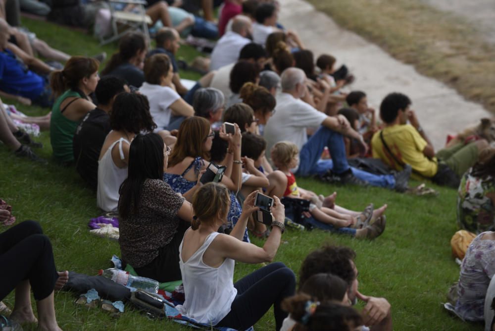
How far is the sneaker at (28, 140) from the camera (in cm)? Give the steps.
Opposite edges: (17, 130), (40, 148)
Actual size across the view: about 32.9 cm
Size in pixels = sqrt((40 - 17)^2 + (148 - 130)^2) = 29 px
Focal length: about 1400 px
Depth = focal length * actual size / size in pixels = 1400 * 32.9 / 29 = 1588.3 cm
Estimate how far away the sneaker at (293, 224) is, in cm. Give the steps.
Opposite edges: (285, 219), (305, 229)
Actual size across the view: about 23.0 cm
Size in pixels = sqrt((305 - 285)^2 + (229 - 219)^2) = 22 px
Depth = focal length * actual size / size in pixels = 1400 * 23.0 / 22 = 1463.6 cm
